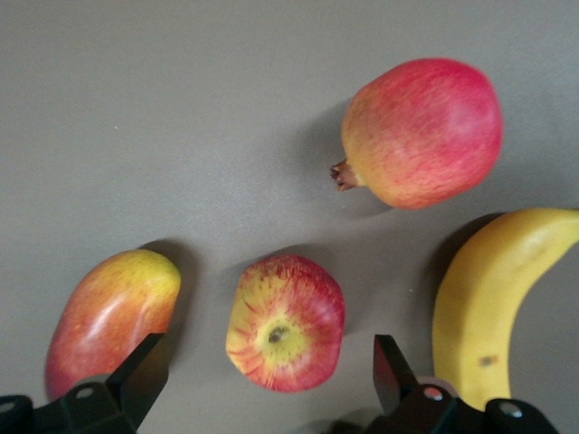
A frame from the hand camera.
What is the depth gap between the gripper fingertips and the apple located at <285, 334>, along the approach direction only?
1.8 cm.
